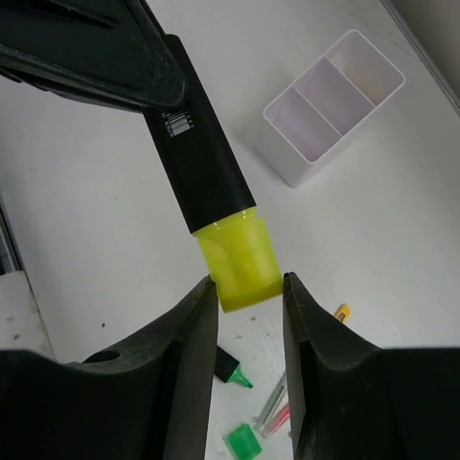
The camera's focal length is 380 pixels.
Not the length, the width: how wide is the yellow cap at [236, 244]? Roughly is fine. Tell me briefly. Roughly 25 millimetres.
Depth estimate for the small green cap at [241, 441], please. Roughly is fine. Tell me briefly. The small green cap at [241, 441] sits about 392 millimetres away.
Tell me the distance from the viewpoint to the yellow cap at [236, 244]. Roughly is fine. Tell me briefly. Roughly 139 millimetres.
